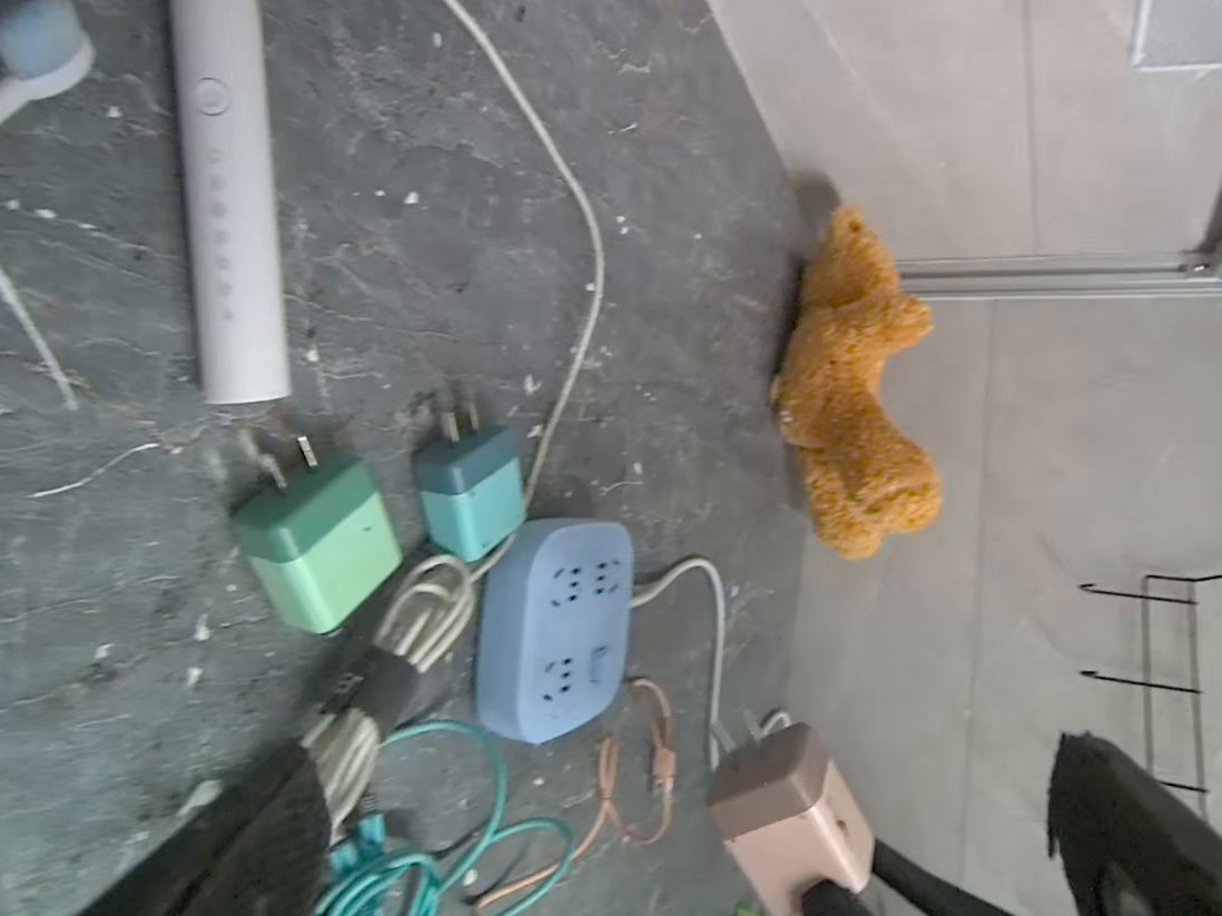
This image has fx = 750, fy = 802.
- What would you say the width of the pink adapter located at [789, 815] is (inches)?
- Around 1.7 in, I'd say.
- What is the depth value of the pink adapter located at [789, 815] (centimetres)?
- Its depth is about 23.9 cm.
